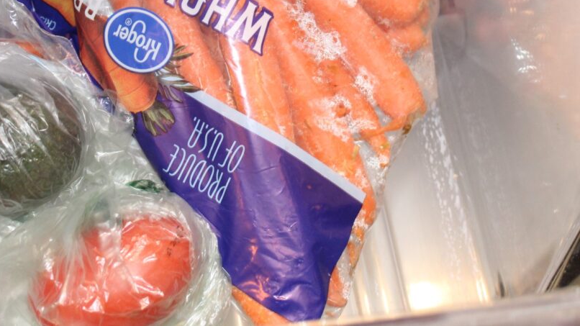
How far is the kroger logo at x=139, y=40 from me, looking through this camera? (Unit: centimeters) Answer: 52.3 cm
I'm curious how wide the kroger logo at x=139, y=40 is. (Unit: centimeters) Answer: 3.9 cm
